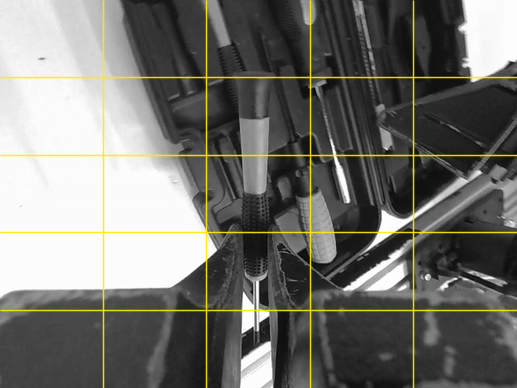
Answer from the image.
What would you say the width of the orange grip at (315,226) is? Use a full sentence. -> To grasp the orange grip at (315,226), the gripper must open about 0.026 meters.
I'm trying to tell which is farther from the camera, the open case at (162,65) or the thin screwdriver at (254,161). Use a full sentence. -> Of the open case at (162,65) and the thin screwdriver at (254,161), the camera is farther from the open case.
